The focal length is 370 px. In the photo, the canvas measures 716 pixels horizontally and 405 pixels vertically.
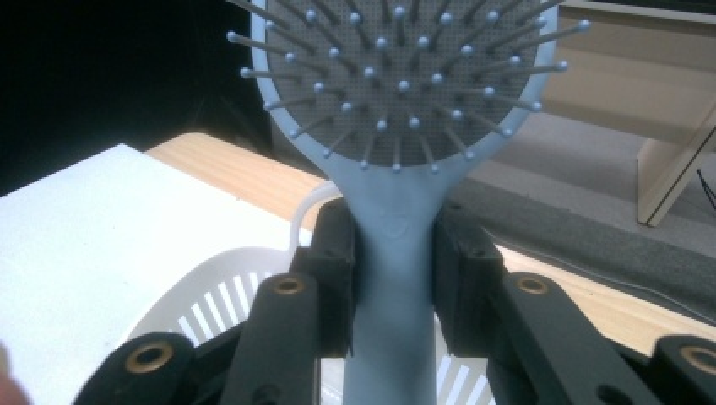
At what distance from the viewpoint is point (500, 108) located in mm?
80

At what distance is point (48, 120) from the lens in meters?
0.933

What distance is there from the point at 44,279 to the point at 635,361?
379 millimetres

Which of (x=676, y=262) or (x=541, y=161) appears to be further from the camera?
(x=541, y=161)

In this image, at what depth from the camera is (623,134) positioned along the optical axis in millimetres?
1974

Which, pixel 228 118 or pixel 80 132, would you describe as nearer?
pixel 80 132

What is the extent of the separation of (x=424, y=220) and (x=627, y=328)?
0.305 m

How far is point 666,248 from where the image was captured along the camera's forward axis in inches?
51.30

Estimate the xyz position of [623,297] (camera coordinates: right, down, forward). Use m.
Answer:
(0.233, 0.084, 0.318)

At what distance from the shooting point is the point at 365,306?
93 millimetres

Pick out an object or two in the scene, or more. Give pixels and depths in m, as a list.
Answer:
- blue hairbrush [397,110]: 0.081 m

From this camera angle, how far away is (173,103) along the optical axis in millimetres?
1283

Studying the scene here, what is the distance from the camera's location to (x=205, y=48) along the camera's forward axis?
1.323 m

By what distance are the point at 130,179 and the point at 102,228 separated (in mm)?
78

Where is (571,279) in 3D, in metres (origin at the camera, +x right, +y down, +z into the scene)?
(0.195, 0.070, 0.333)

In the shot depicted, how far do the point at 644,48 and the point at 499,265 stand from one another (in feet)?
4.771

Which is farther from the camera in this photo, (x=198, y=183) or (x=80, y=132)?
(x=80, y=132)

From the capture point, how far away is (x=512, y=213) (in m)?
1.448
